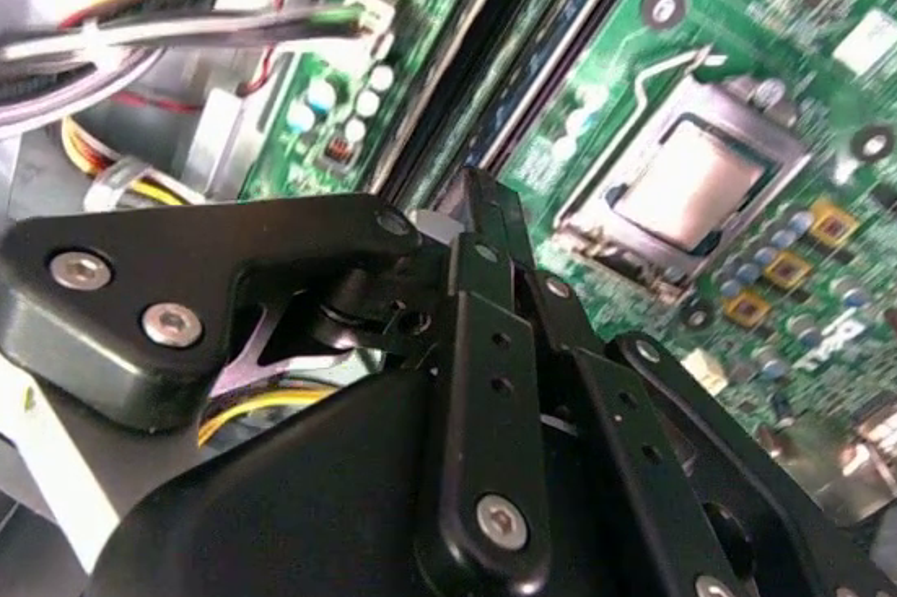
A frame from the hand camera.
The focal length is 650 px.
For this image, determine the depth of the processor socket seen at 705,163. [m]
Around 0.186 meters.
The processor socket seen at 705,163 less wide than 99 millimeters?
yes
